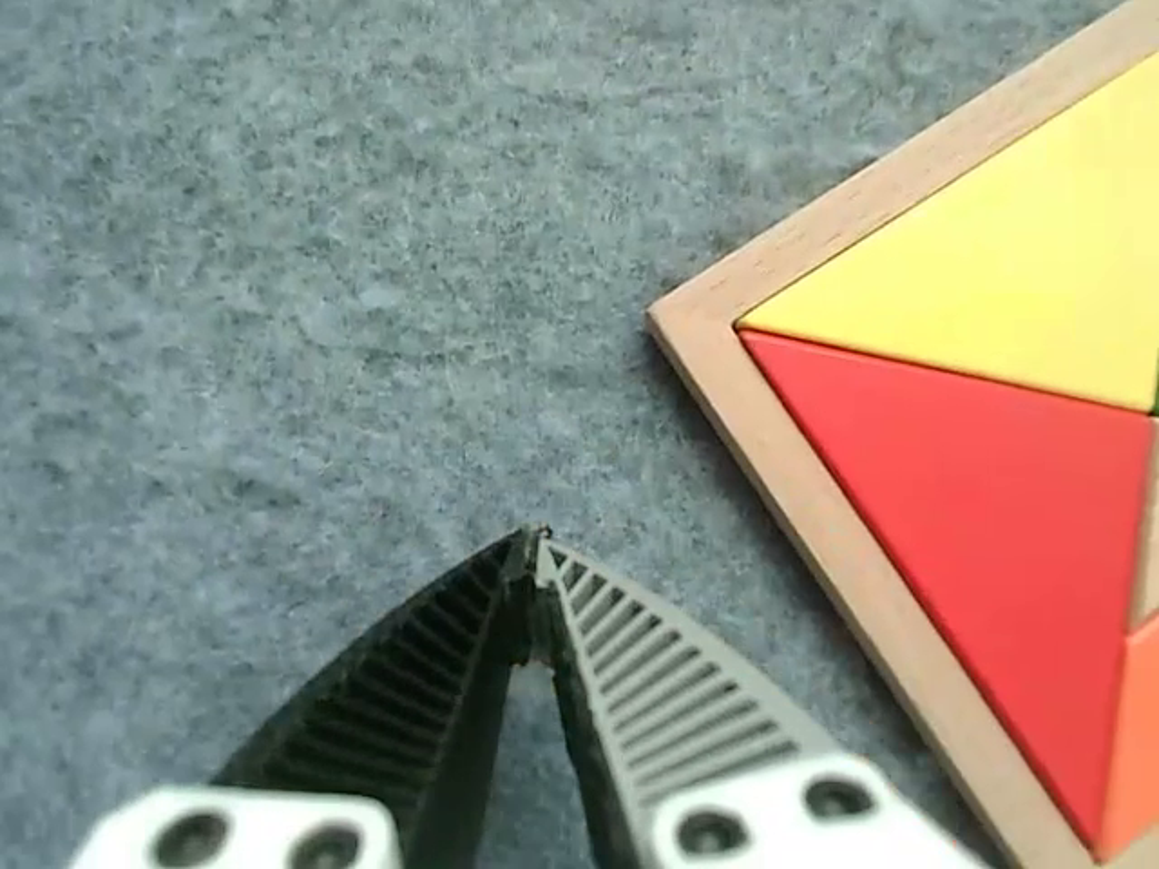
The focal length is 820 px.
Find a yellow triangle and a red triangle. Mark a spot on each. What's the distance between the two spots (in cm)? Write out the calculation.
Yellow triangle: pixel (1020, 276), depth ≈ 13.2 cm
Red triangle: pixel (1000, 493), depth ≈ 12.8 cm
Offset in the image plane ≈ 3.5 cm
Depth offset = 13.2 − 12.8 = 0.4 cm
Straight-line distance = √(offset in the image plane² + depth offset²) = √(3.5² + 0.4²) = 3.5 cm
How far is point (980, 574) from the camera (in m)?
0.13
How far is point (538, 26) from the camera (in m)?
0.15
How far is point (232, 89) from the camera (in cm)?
14.4
